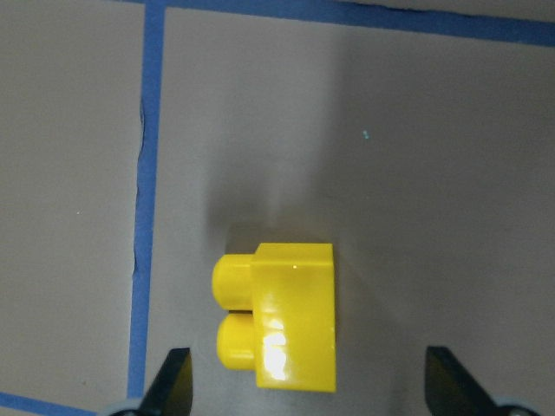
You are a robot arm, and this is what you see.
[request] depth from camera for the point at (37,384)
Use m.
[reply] 0.225 metres
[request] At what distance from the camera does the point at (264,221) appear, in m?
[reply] 0.191 metres
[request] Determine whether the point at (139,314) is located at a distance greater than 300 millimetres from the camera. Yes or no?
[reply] no
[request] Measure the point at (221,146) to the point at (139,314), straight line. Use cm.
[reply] 9.8 centimetres
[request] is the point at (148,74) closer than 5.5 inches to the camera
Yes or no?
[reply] no
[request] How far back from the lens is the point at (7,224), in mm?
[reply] 209 millimetres
